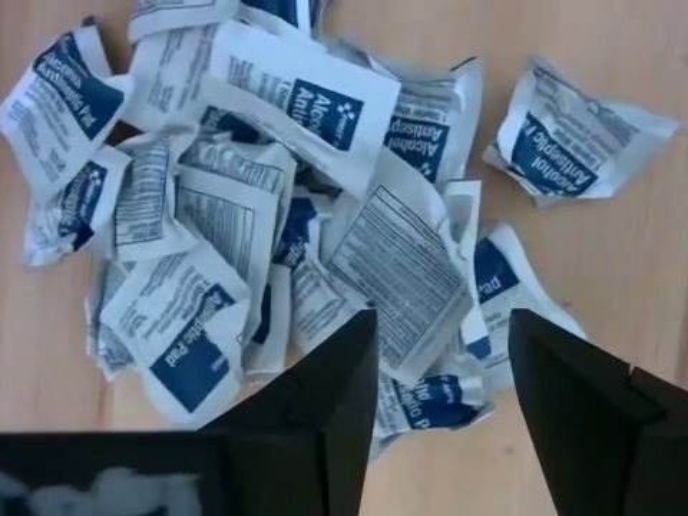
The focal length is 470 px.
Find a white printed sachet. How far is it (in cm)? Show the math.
Position in the image: (576, 142)
Opposite edges: (507, 115), (634, 176)
Apparent span = sqrt((634 - 507)^2 + (176 - 115)^2) = 141 px
Actual span: about 4.0 cm
Distance from the camera = focal length * actual span / apparent span = 470 * 4.0 / 141 = 13.3 cm
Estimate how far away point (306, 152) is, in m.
0.12
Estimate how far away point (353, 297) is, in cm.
13.1
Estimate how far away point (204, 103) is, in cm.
12.7
